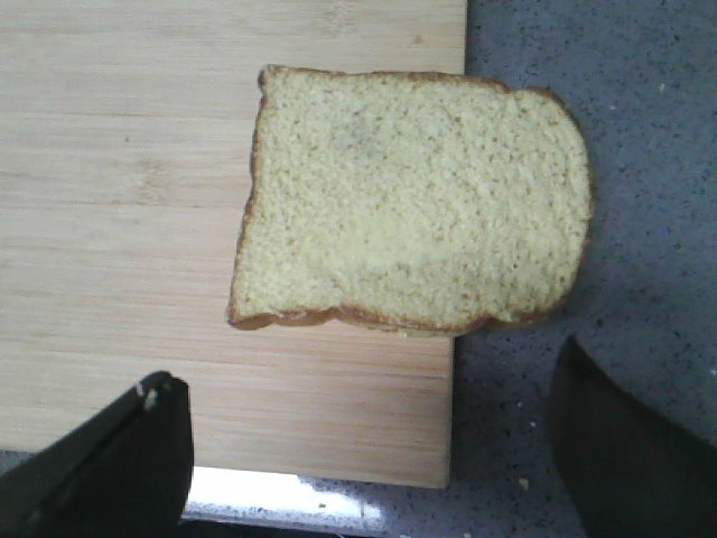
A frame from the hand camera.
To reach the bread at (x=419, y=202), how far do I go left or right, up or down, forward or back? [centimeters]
2.2 cm to the right, then 1.3 cm up, then 12.0 cm forward
